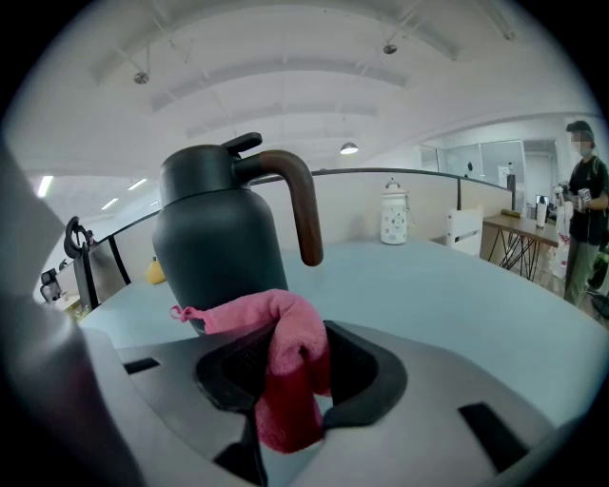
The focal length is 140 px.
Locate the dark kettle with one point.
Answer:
(215, 239)

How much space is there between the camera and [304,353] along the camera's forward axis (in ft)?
0.25

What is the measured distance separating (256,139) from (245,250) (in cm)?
10.2

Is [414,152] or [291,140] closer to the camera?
[414,152]

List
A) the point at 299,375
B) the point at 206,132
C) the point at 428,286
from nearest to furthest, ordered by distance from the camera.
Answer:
the point at 299,375, the point at 428,286, the point at 206,132

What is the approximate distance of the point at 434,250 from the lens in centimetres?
31.7

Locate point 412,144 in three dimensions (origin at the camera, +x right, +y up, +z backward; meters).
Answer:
(2.759, 2.651, -2.641)

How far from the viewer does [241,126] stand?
299.7cm

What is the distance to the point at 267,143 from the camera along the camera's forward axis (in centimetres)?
403.5

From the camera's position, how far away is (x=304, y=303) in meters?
0.10

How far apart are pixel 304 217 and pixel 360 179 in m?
0.44

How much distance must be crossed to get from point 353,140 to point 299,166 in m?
6.02

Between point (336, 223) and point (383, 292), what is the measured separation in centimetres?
32.1

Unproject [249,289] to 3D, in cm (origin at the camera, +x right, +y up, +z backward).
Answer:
(-4.8, -3.7, -12.0)

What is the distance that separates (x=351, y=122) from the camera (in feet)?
11.38

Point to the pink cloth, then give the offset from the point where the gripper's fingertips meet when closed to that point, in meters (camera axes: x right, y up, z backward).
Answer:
(284, 348), offset (-0.004, -0.006, 0.033)

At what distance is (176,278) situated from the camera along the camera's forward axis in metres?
0.12

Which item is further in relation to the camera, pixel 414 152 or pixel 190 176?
pixel 414 152

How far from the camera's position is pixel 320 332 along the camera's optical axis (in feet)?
0.26
